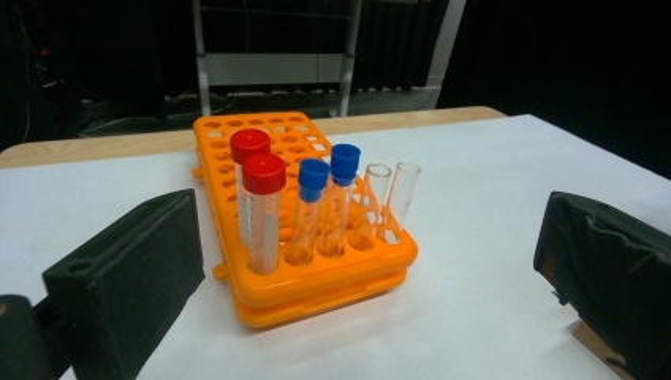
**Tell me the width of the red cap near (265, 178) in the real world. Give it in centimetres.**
Best guess: 1.9 centimetres.

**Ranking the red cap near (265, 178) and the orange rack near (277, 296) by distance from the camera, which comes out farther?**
That would be the orange rack.

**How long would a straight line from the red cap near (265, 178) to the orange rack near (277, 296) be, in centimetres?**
Looks like 7.7 centimetres.

